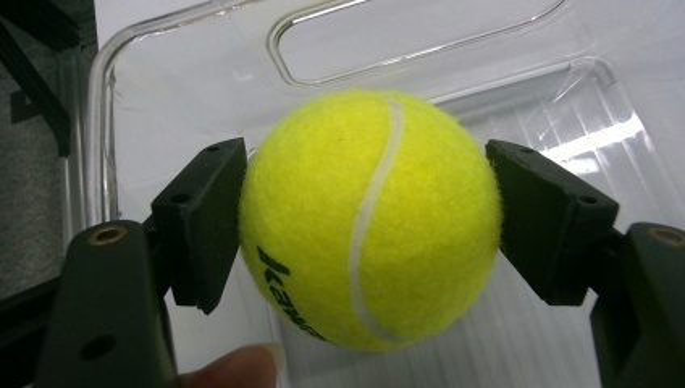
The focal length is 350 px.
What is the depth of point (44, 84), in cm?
93.1
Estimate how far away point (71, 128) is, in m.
0.991
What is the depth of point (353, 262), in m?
0.073
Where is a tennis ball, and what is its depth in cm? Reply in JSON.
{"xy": [372, 212], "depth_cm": 7.1}
